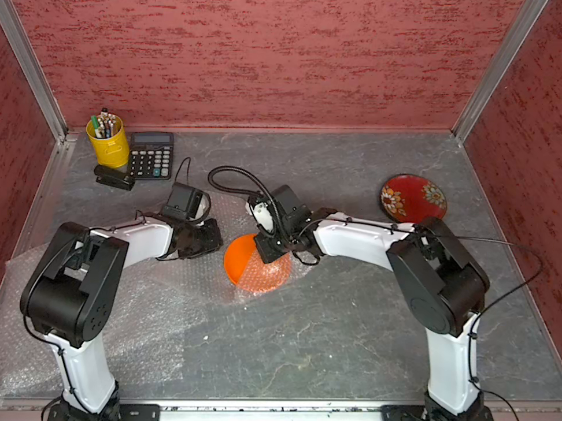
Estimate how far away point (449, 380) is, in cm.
61.4
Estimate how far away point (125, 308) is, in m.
0.887
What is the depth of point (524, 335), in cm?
87.4
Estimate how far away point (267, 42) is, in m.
1.029
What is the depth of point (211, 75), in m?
1.109
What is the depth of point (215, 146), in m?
1.200
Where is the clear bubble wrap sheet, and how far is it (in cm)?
(147, 350), 83.8 cm
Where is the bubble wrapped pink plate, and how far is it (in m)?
(169, 309), 0.889 m
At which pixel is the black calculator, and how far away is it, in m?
(150, 155), 1.147 m
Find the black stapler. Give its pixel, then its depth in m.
(121, 177), 1.081 m
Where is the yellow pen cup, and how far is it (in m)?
(111, 152), 1.083 m
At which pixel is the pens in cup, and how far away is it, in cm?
(104, 123), 100.9 cm
